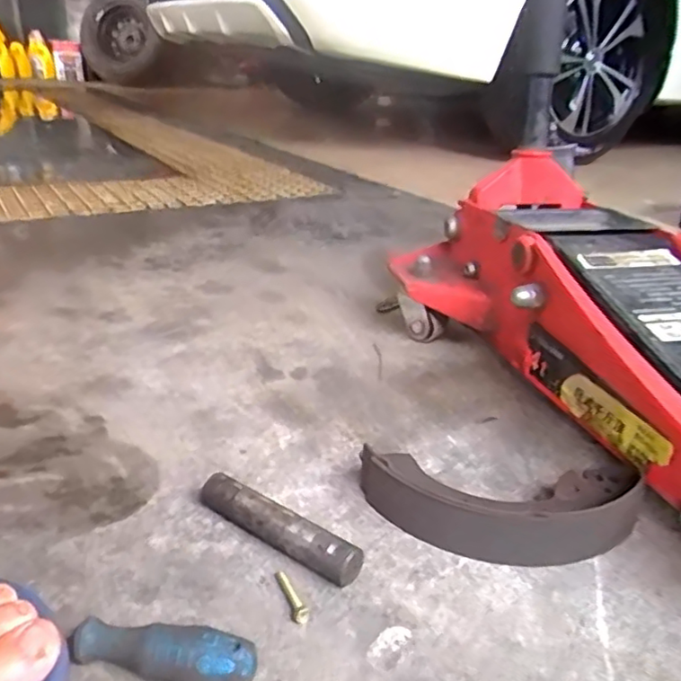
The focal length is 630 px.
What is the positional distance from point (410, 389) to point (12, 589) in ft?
1.272

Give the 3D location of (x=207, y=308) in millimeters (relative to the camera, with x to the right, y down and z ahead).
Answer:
(-167, -40, 787)

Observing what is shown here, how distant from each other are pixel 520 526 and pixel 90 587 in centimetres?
27.0

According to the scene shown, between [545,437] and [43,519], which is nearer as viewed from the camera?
[43,519]

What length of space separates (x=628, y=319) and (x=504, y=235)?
0.588 ft

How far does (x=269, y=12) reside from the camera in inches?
62.39

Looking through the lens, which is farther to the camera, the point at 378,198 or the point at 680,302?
the point at 378,198

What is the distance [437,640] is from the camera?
35.7cm

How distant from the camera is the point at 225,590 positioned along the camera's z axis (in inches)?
15.18

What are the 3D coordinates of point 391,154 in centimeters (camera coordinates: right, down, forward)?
(20.5, -75.2, 252.4)

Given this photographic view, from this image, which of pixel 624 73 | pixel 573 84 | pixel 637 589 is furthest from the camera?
pixel 573 84

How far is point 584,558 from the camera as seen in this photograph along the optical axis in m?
0.413

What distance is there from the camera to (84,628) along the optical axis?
332 mm

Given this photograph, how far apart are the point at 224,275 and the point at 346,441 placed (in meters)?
0.438

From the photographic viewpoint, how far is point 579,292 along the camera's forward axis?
52.2 centimetres

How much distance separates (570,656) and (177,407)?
0.376 meters

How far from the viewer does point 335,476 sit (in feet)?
1.604

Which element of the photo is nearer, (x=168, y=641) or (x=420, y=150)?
(x=168, y=641)

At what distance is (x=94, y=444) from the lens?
516 millimetres

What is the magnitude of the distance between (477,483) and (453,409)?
0.106m

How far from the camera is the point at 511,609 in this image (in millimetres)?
380

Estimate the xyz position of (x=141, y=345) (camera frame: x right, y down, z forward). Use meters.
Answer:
(-0.219, 0.005, 0.689)

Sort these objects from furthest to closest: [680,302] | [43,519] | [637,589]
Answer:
[680,302], [43,519], [637,589]
